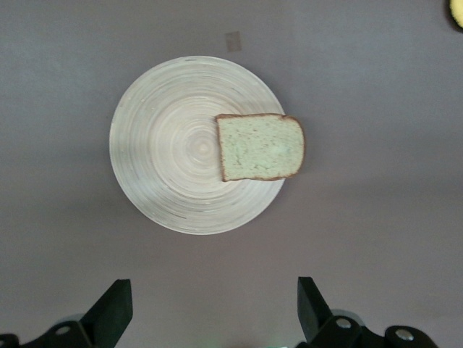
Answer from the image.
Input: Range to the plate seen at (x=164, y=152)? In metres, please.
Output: approx. 0.500 meters
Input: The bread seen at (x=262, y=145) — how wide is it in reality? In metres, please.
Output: approx. 0.140 meters
